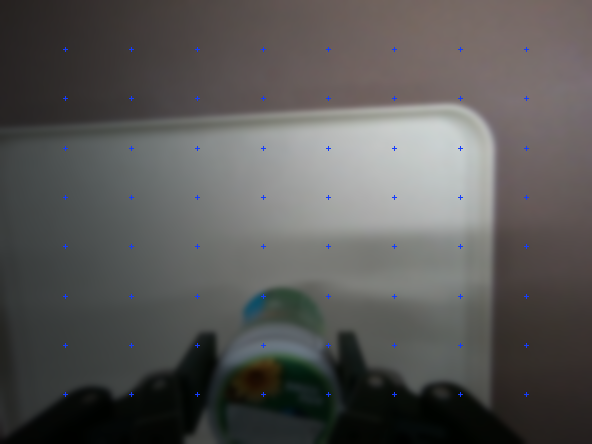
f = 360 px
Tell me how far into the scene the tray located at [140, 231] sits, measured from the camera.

About 0.276 m

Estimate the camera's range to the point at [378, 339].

About 0.283 m

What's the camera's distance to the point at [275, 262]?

About 0.277 m

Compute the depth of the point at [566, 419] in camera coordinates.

About 0.290 m

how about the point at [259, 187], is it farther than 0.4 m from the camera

No

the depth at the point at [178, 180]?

About 0.272 m

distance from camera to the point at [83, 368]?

About 0.290 m

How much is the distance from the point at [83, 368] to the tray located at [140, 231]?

About 0.126 m

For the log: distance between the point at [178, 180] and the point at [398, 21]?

About 0.201 m

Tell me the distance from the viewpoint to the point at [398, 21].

About 0.257 m

